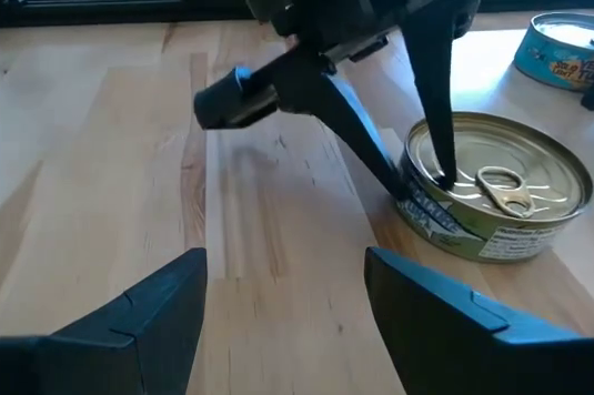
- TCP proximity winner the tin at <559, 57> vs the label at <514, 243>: The label.
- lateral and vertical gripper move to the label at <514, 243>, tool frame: Right: 10.8 cm, down: 2.0 cm.
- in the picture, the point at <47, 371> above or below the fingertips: Below.
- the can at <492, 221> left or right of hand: Right.
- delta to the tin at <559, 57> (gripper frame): Right: 23.5 cm, up: 6.3 cm, forward: 21.9 cm.
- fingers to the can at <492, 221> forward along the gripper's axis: 4.9 cm.
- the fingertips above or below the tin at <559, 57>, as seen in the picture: Below.
